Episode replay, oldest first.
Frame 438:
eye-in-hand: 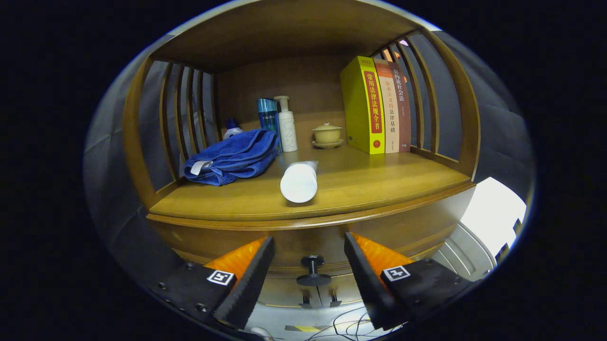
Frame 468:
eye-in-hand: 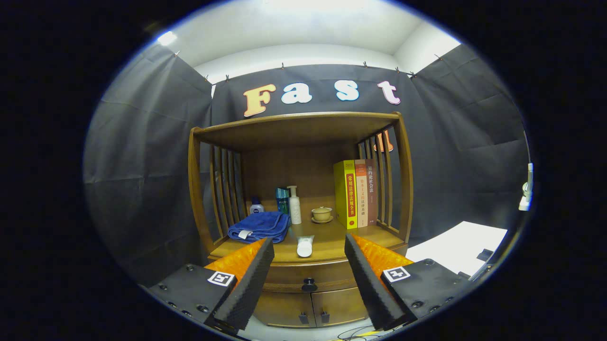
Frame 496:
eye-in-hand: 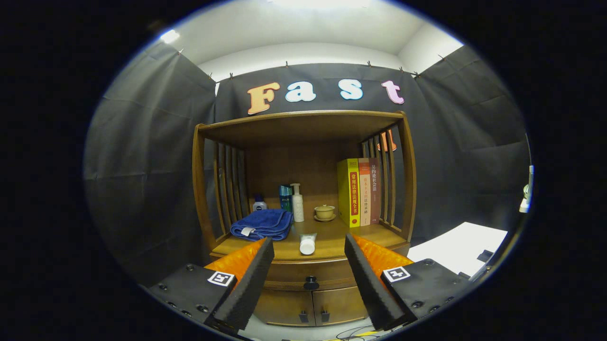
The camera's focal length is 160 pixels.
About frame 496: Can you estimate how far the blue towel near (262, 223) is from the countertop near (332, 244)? approximately 22 cm
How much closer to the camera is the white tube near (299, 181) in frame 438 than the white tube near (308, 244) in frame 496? 19 cm
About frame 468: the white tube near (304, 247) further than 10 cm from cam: yes
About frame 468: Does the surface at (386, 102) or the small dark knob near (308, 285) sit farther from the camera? the surface at (386, 102)
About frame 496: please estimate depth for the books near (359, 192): approximately 52 cm
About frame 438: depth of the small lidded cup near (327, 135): approximately 39 cm
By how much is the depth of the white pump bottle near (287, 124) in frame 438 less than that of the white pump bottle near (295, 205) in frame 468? 23 cm
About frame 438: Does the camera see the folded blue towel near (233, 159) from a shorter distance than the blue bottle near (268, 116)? yes
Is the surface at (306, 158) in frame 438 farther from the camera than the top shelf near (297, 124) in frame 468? no
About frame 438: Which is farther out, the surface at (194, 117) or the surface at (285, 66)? the surface at (285, 66)
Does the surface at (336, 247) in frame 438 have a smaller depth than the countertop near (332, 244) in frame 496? yes
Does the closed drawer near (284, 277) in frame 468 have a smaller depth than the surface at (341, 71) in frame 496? yes
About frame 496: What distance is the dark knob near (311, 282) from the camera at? approximately 29 cm
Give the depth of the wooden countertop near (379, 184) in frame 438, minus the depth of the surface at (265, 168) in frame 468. -50 cm
